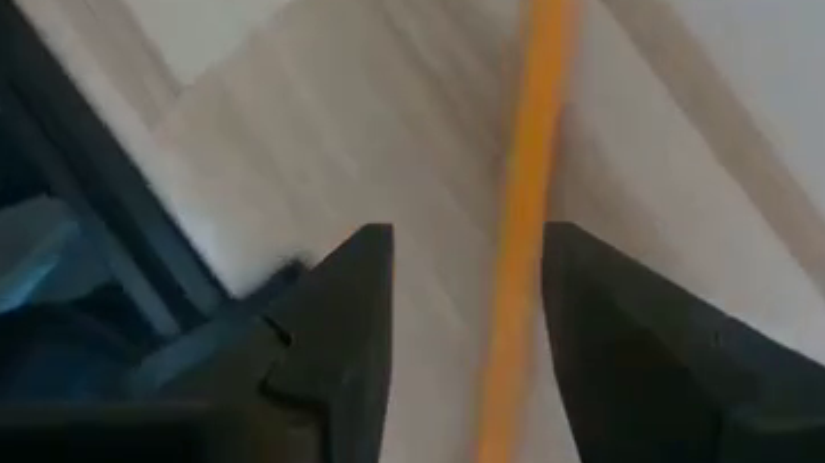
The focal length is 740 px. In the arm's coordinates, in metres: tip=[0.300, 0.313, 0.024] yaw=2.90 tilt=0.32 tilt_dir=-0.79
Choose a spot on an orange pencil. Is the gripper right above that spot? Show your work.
Orange pencil: at (529, 144)
Spot straight below the gripper: (503, 192)
Offset right in the picture ≈ 0.005 m
Offset up in the picture ≈ 0.009 m
Picture right, in the arm's axes = (cos(yaw), sin(yaw)) = (cos(2.90), sin(2.90)) = (-0.971, 0.239)
Picture up, in the arm's axes = (-sin(yaw), cos(yaw)) = (-0.239, -0.971)
Move = offset right × picture right + offset up × picture up = 0.005 × (-0.971, 0.239) + 0.009 × (-0.239, -0.971) = (-0.007, -0.008) m
Target = tip + move = (0.300, 0.313) + (-0.007, -0.008) = (0.293, 0.305) m
Distance to move = √((-0.007)² + (-0.008)²) = 0.011 m
Lined up (within 0.02 m)? 0.011 < 0.02, so yes
